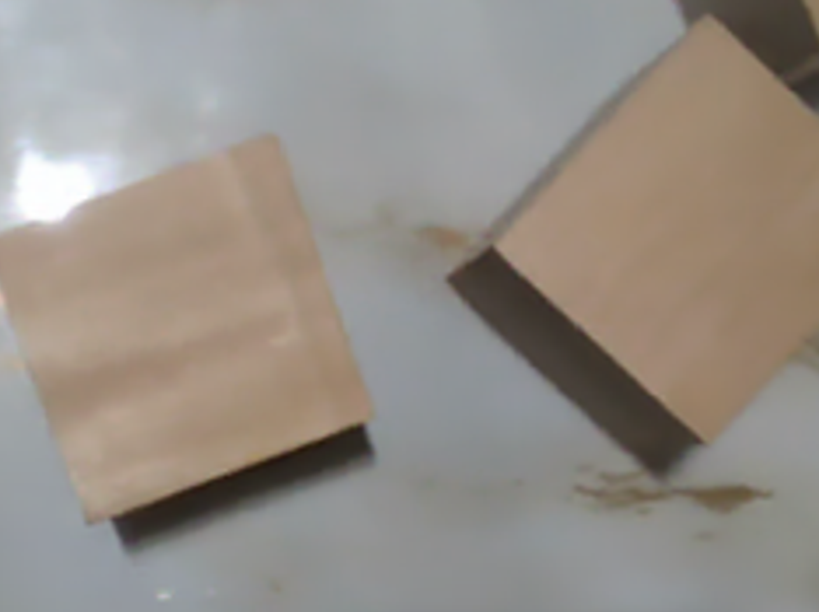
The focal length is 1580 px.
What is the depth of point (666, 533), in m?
0.367
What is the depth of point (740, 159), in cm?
30.5
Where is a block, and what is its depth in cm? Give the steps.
Location: (169, 299)
Edges: (38, 384), (322, 276)
Apparent size = sqrt((322 - 38)^2 + (384 - 276)^2) = 304 px
Actual size ≈ 5.9 cm
Depth = focal length * actual size / apparent size = 1580 * 5.9 / 304 = 30.7 cm
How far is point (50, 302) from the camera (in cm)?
30.4
